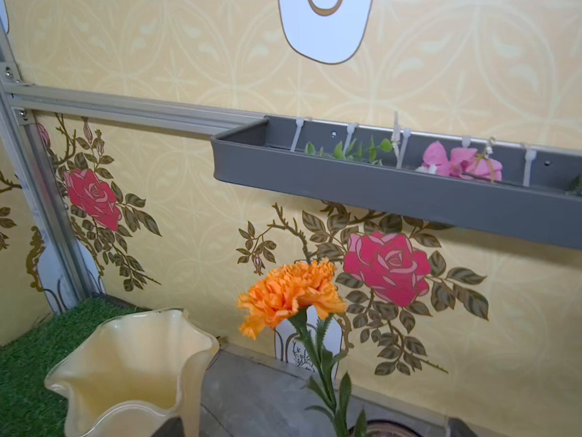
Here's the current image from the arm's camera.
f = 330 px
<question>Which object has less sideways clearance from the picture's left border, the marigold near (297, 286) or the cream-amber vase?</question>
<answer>the cream-amber vase</answer>
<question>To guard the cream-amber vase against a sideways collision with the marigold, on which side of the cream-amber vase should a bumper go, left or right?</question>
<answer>right</answer>
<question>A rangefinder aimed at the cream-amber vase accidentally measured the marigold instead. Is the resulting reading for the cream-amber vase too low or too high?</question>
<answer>too low</answer>
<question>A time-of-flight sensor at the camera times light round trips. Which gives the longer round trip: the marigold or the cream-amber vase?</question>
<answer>the cream-amber vase</answer>
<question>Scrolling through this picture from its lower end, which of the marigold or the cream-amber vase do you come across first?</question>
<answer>the cream-amber vase</answer>
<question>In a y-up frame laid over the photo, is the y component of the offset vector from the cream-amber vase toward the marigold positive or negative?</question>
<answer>positive</answer>
